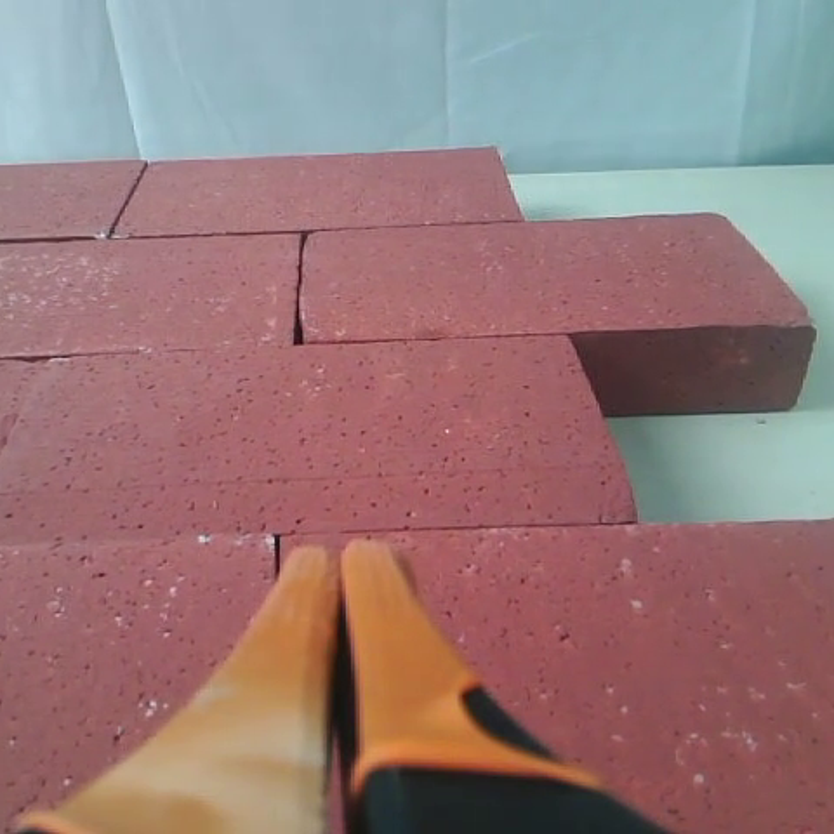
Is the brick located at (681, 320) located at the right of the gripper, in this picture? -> Yes.
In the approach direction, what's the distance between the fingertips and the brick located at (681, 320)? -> 27.7 cm along the approach axis.
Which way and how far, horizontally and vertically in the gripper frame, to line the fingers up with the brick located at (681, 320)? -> Go 15.7 cm to the right and 4.0 cm down.
